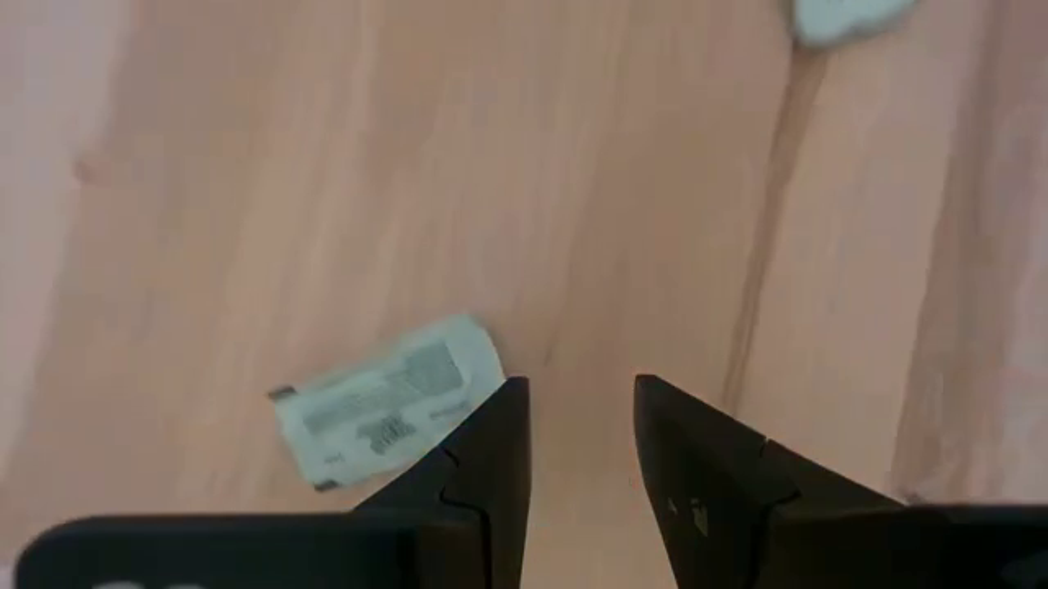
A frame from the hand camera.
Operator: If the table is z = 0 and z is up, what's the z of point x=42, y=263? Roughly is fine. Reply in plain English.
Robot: Relative to the table, the height of point x=42, y=263 is 0 mm.
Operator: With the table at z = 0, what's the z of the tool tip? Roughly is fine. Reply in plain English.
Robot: To bring its tips level with the table, the hand must descend 30 mm.
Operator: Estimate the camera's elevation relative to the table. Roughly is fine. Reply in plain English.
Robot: The camera is 141 mm above the table.
